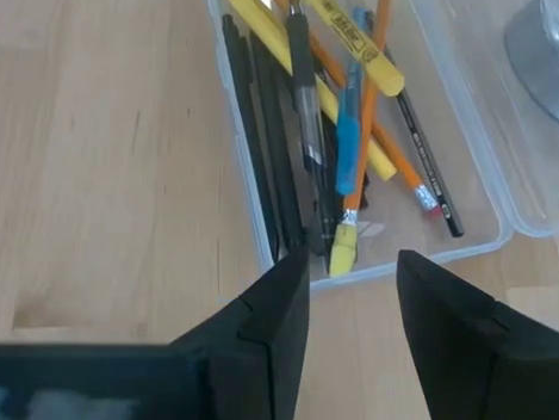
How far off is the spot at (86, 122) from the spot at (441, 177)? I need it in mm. roughly 195 mm
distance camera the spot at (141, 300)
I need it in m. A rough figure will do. roughly 0.17 m
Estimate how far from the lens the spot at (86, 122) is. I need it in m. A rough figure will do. roughly 0.20 m
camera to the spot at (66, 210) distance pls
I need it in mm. roughly 182 mm
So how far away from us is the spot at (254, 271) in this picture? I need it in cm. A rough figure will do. roughly 19 cm
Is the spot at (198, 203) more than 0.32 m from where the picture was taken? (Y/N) N
